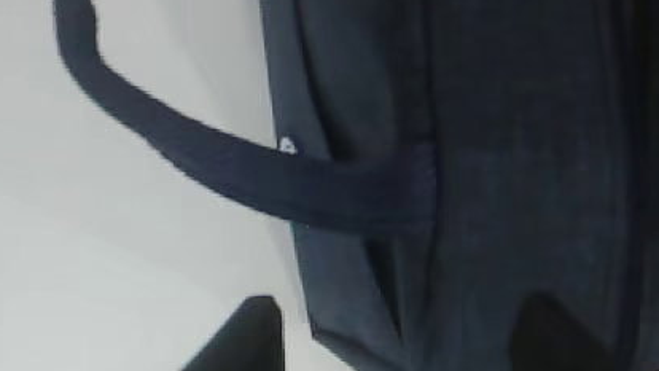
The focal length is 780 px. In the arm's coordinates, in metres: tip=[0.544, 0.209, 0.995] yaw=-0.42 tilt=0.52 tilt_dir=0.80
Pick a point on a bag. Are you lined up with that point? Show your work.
Bag: pixel (570, 67)
Where the gripper would land: (290, 274)
Gap right in the picture ≈ 0.053 m
Gap up in the picture ≈ 0.058 m
Picture right, in the arm's axes = (cos(yaw), sin(yaw)) = (cos(-0.42), sin(-0.42)) = (0.913, -0.408)
Picture up, in the arm's axes = (-sin(yaw), cos(yaw)) = (0.408, 0.913)
Move = gap right · picture right + gap up · picture up = 0.053 · (0.913, -0.408) + 0.058 · (0.408, 0.913) = (0.072, 0.031) m
New position = tip + move = (0.544, 0.209) + (0.072, 0.031) = (0.616, 0.240) m
Length of the move = √(0.072² + 0.031²) = 0.078 m
Lined up (within 0.02 m)? 0.078 ≥ 0.02, so no
